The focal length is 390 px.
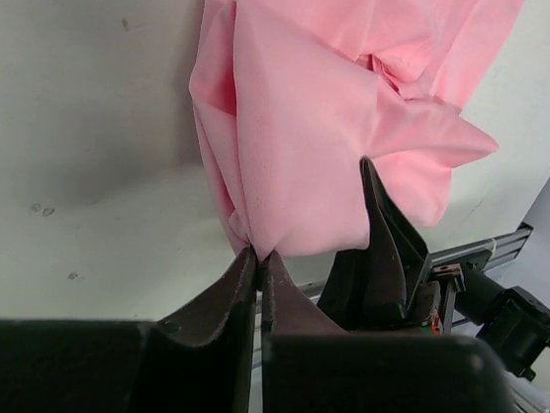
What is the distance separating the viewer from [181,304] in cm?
24.8

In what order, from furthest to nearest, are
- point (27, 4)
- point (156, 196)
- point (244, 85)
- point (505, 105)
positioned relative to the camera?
point (505, 105) > point (156, 196) > point (244, 85) > point (27, 4)

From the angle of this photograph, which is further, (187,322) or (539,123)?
(539,123)

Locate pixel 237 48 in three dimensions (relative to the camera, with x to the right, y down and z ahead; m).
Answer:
(-0.015, -0.065, 0.160)

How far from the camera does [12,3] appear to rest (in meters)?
0.126

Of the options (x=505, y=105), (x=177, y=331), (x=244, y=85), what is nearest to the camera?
(x=177, y=331)

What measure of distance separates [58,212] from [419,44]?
0.224 meters

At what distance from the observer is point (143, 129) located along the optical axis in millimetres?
174

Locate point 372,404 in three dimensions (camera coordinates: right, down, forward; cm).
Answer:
(0.8, 1.5, 3.0)

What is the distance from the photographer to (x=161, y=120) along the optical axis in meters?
0.176

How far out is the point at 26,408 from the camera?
0.098 feet

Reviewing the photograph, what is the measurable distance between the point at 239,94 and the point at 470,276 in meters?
0.461

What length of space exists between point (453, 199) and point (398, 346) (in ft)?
1.433

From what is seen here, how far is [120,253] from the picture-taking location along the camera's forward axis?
0.200 metres

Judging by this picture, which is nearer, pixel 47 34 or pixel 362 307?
pixel 47 34

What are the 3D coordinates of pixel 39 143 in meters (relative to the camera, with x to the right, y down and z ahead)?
(-0.092, -0.025, 0.151)

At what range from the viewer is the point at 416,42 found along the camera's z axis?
0.238 m

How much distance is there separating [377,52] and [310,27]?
5.2cm

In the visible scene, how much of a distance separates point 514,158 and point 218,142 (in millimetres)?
446

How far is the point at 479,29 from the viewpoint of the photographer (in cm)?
28.1

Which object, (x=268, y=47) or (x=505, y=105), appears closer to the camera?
(x=268, y=47)

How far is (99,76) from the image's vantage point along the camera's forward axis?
152mm

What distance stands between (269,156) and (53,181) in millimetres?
91
